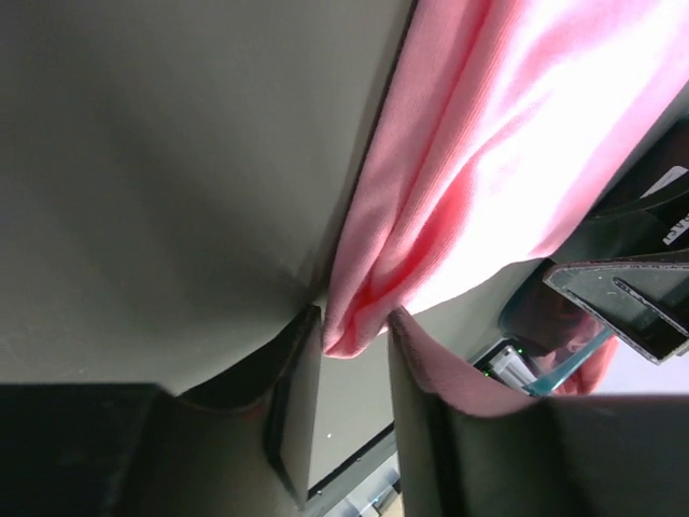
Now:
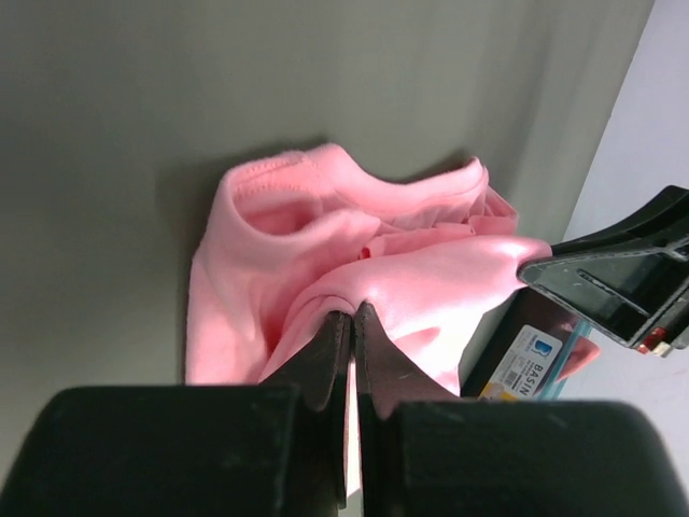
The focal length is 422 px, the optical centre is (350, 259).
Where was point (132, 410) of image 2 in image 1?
on the gripper
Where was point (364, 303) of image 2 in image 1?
moved
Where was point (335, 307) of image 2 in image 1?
moved
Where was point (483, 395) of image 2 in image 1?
on the gripper
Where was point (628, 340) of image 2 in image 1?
moved
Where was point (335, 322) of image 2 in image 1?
on the gripper
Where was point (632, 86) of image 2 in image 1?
out of view
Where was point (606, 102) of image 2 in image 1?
out of view
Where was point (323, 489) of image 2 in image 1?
on the gripper
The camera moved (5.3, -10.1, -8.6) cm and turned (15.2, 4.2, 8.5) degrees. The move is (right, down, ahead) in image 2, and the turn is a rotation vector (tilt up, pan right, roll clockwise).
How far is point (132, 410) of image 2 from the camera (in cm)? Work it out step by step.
Same point in image 1: it moves with the camera, so can't triangulate
Estimated depth ≈ 3.3 cm
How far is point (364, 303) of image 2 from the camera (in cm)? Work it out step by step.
Same point in image 1: it moved, so can't triangulate
Estimated depth ≈ 14.3 cm
